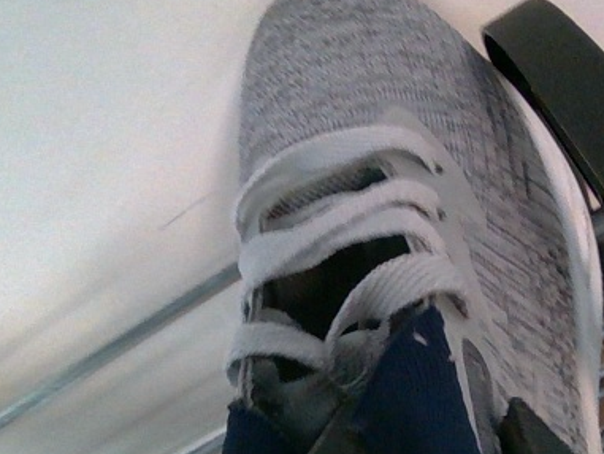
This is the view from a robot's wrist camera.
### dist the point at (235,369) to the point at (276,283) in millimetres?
Approximately 18 millimeters

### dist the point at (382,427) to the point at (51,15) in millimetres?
Approximately 168 millimeters

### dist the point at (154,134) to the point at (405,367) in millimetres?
Approximately 184 millimeters

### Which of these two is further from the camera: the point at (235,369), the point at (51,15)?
The point at (51,15)

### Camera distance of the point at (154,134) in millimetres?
Approximately 244 millimeters

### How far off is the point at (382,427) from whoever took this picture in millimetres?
Approximately 78 millimeters

